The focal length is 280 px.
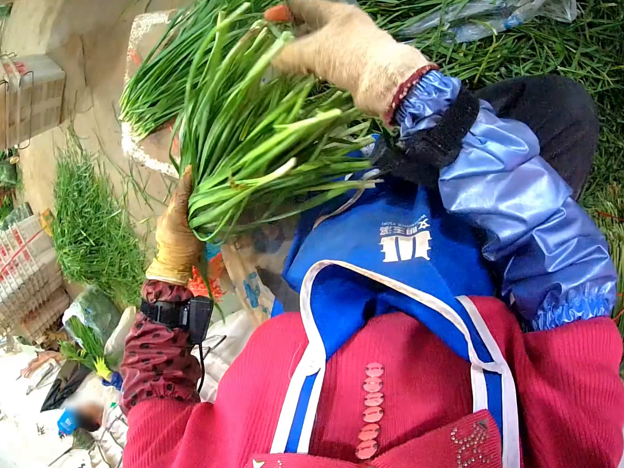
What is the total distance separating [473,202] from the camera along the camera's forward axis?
7.20 inches

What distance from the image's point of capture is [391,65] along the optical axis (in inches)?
6.10

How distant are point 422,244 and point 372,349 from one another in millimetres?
116

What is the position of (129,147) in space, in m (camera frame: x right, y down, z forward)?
(-0.520, -0.253, 0.634)

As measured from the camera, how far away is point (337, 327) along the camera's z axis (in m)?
0.165

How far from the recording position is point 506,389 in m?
0.105

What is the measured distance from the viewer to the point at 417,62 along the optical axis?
158 millimetres

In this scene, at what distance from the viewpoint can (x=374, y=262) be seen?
25.3 cm

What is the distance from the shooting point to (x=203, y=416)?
0.189m

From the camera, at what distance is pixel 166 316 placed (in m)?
0.327

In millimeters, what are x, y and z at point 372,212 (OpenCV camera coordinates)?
(69, -24, 308)

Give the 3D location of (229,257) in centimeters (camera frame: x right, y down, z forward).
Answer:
(-12.3, 3.5, 39.5)

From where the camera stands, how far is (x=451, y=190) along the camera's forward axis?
19.4 centimetres

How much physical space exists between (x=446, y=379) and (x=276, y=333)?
0.459ft
